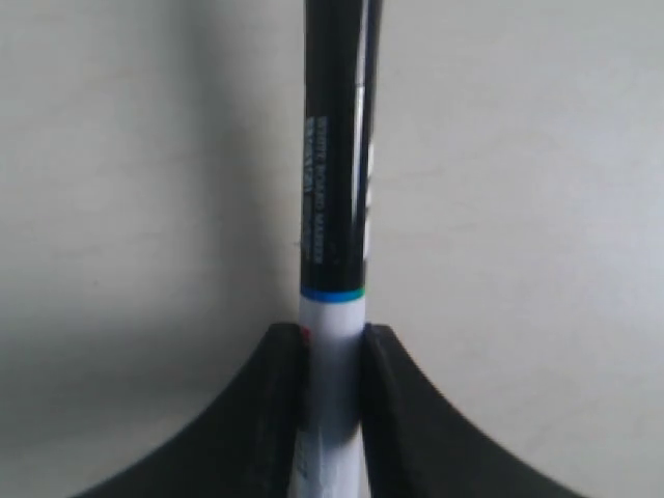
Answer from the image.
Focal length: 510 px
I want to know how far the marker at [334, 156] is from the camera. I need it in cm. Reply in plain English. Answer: The z-distance from the camera to the marker at [334, 156] is 9.7 cm.
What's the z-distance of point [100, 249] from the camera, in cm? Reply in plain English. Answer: Measured from the camera, point [100, 249] is 12.0 cm away.
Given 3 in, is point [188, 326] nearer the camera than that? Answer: no
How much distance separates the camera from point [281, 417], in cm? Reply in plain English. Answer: From the lens, point [281, 417] is about 8.2 cm away.
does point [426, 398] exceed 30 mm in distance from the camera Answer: yes
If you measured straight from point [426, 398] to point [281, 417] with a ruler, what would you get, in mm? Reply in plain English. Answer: Point [281, 417] lies at a distance from point [426, 398] of about 24 mm.
